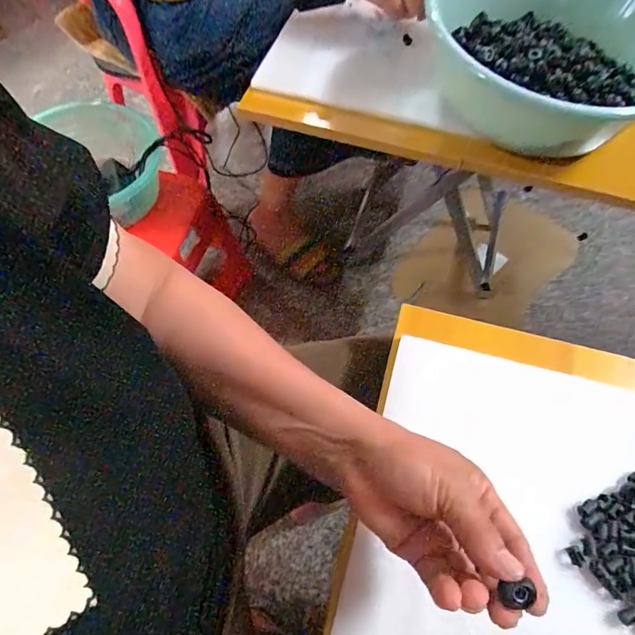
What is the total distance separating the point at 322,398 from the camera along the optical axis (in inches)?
10.99

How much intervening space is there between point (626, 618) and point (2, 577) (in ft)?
1.256

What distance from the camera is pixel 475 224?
122.4 cm

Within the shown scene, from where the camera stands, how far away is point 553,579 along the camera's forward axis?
296mm

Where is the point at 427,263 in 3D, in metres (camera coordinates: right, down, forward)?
(0.312, -0.141, 1.195)

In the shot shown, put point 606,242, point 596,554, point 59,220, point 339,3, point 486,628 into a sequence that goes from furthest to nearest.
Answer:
point 606,242 > point 339,3 > point 596,554 > point 486,628 > point 59,220

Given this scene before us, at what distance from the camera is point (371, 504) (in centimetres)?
24.6

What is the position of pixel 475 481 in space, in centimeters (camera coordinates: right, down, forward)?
(9.7, 10.1, 24.4)

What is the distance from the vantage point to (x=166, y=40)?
2.759 feet

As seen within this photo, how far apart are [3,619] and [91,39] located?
107.3 cm

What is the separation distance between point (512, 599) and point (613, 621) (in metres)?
0.166

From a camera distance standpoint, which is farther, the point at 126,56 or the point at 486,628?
the point at 126,56

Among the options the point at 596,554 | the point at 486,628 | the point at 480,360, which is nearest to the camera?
the point at 486,628

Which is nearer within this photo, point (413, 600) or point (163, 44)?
point (413, 600)

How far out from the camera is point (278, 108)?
0.606 meters

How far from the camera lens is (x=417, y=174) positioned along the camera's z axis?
2.913ft

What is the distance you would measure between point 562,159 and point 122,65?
85.1 cm

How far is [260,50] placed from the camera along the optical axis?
0.789m

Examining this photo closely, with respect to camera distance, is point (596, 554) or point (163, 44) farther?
point (163, 44)

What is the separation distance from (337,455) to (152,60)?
901 mm

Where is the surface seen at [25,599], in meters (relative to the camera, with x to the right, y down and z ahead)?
(-0.107, 0.104, 0.147)

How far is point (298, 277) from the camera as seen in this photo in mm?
1064

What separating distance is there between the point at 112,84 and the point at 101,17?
0.666 feet
